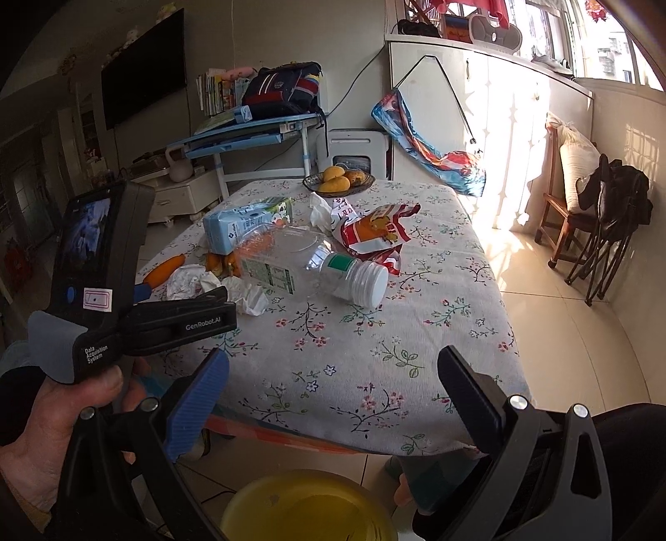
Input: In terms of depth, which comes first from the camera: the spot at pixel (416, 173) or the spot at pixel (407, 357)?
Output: Closer: the spot at pixel (407, 357)
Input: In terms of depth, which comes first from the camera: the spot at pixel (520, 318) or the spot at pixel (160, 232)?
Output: Closer: the spot at pixel (520, 318)
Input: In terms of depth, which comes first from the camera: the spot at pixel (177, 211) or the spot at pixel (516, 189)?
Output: Closer: the spot at pixel (516, 189)
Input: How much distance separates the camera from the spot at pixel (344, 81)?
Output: The spot at pixel (344, 81) sits about 1102 mm away.
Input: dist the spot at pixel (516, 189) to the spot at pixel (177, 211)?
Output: Straight line: 2001 mm.
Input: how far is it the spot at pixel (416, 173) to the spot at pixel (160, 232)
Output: Roughly 1650 mm.
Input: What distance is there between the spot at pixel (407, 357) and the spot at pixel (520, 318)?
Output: I'd say 809 mm.
